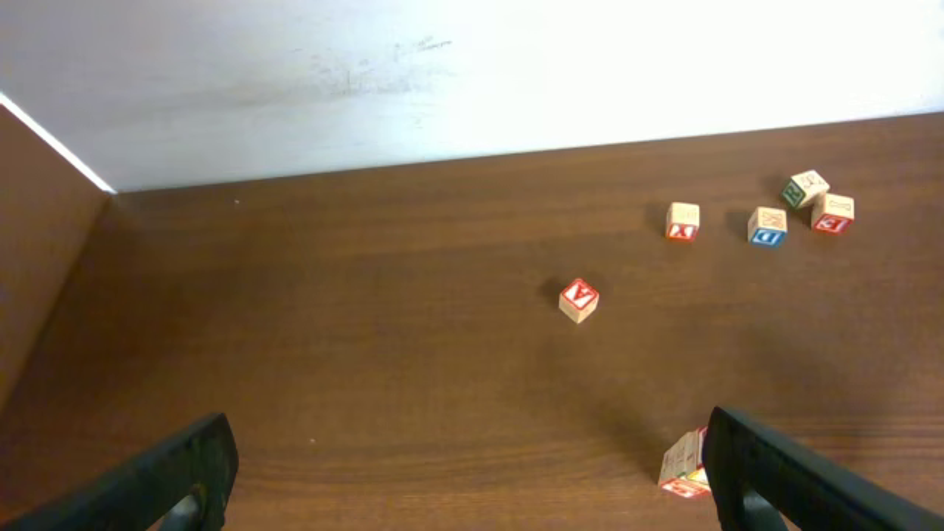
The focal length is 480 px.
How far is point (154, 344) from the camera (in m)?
0.560
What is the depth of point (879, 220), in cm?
55.6
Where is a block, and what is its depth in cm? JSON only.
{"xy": [578, 295], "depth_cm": 50.7}
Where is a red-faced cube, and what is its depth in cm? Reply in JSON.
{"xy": [834, 211], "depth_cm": 53.0}
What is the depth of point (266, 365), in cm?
53.1
